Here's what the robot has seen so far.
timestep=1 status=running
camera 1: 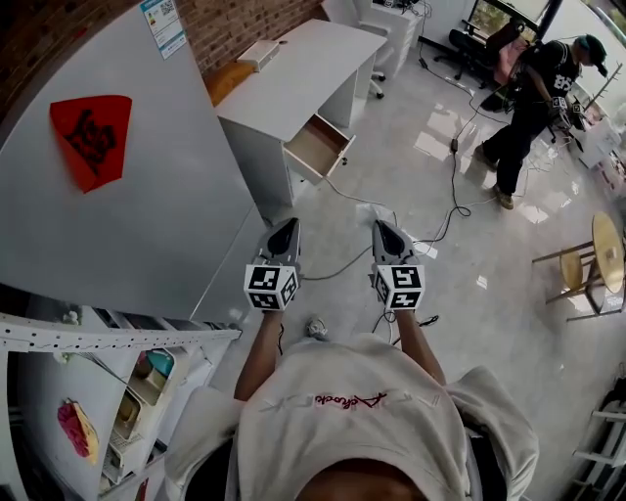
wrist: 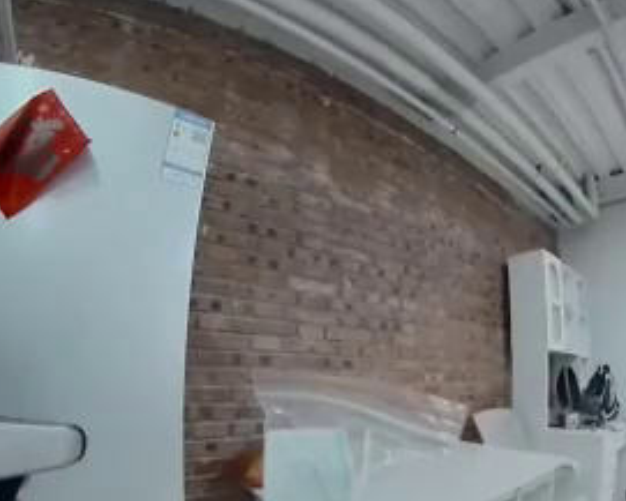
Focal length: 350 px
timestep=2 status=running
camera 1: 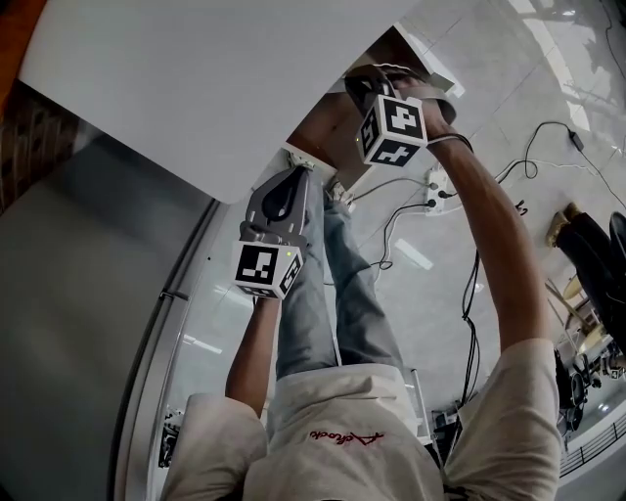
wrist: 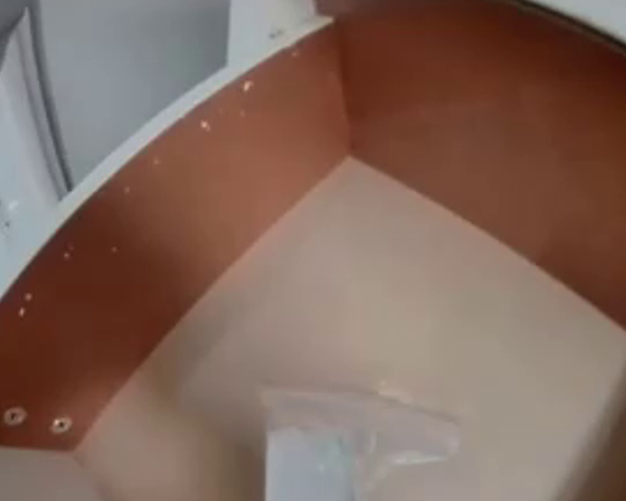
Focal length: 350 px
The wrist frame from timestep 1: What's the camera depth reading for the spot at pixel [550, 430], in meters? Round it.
1.6
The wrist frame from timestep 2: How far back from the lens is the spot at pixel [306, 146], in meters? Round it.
0.2
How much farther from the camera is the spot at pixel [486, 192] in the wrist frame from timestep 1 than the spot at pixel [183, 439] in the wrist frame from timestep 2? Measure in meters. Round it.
2.2
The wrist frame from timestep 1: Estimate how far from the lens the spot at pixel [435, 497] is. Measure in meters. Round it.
0.8
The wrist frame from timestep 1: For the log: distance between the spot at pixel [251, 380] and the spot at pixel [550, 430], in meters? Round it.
1.8
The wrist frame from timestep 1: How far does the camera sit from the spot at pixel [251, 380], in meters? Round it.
1.1
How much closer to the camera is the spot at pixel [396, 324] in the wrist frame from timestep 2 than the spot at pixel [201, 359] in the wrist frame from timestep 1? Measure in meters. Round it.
0.9
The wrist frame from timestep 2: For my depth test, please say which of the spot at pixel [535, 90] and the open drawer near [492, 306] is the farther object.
open drawer near [492, 306]
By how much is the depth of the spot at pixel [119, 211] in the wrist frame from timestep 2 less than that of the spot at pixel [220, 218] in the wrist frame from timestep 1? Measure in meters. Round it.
1.1
